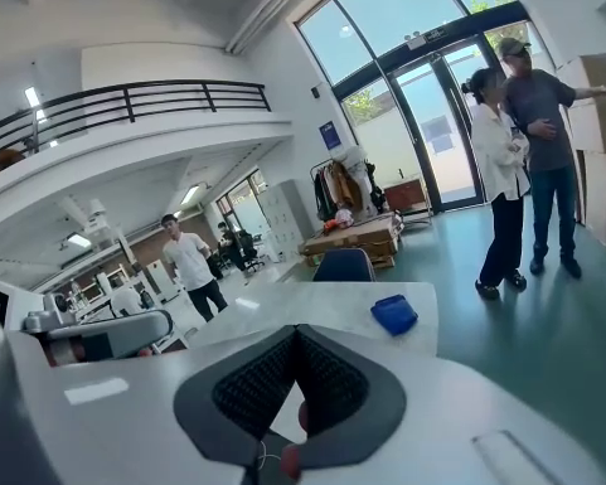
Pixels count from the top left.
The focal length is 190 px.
Give the pixel coordinates of the blue trash. <394, 313>
How far from the camera would you say the spot at <355, 216> is? 3.09 metres.
So how far is the spot at <324, 98> from the spot at <299, 64>? 0.84 metres.
does the table at pixel <314, 302> sit further than 2 metres away from the lens
Return a boolean. False
